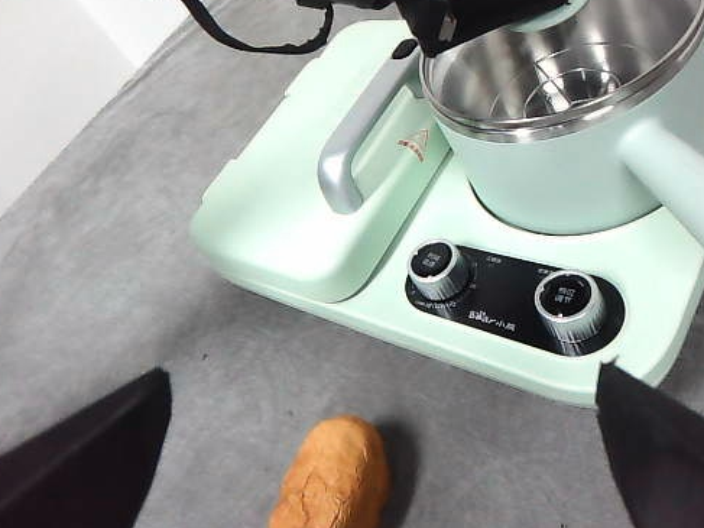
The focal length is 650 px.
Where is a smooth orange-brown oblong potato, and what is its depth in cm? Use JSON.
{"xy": [337, 479], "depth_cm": 36.0}
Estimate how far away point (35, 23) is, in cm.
139.0
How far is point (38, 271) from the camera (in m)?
0.725
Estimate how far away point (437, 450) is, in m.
0.394
